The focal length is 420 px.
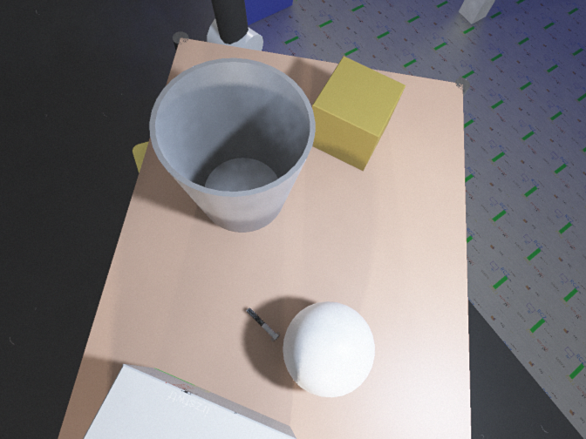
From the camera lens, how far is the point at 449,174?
34.3cm

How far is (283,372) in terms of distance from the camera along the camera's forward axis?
11.03 inches

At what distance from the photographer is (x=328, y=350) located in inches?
9.15

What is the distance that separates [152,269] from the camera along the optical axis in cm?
30.1

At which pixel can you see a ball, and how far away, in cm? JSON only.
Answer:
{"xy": [329, 349], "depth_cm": 23.3}

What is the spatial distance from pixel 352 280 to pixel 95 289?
489mm

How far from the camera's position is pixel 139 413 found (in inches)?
8.10

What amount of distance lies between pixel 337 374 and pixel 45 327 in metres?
0.55

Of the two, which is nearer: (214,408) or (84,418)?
(214,408)

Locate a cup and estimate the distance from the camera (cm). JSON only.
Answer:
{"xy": [234, 138], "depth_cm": 31.2}

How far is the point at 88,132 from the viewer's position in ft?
2.45

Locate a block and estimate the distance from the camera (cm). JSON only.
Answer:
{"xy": [354, 111], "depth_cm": 29.6}

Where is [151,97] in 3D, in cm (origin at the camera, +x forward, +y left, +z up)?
(78.0, 25.8, 22.3)

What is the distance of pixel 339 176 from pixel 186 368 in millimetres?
180

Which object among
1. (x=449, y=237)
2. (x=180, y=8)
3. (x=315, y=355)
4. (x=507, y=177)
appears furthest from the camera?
(x=507, y=177)

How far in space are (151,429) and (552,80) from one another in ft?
7.30

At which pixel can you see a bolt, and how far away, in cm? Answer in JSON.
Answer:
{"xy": [263, 325], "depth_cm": 28.6}

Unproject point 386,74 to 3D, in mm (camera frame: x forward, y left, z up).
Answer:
(377, -86, 132)

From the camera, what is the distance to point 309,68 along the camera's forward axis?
37.4 cm

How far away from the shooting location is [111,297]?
0.959 ft

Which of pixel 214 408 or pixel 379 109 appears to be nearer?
pixel 214 408
